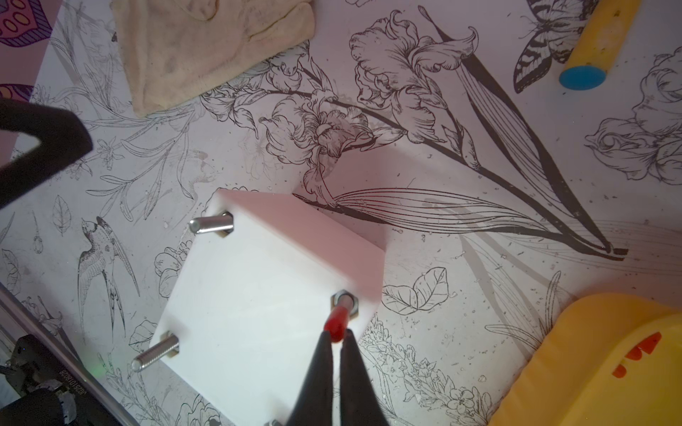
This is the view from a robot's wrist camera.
- depth order the spot at [466, 386] vs the spot at [96, 234] - farther: the spot at [96, 234]
- the red screw protection sleeve at [337, 323] to the spot at [74, 150] straight line: 126 mm
- farther from lens, the spot at [411, 367] or the red screw protection sleeve at [337, 323]: the spot at [411, 367]
- the spot at [52, 228] observed depth: 321 mm
